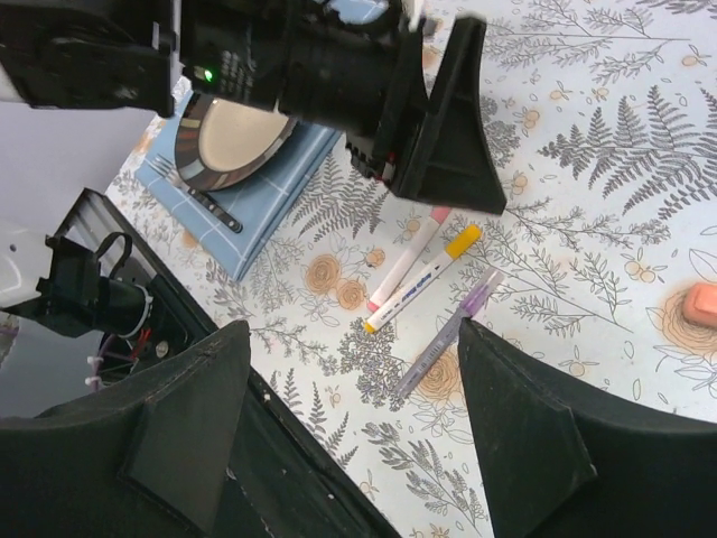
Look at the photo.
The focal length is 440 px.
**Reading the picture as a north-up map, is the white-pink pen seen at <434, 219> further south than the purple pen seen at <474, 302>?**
no

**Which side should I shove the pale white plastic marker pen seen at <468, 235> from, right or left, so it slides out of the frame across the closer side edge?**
left

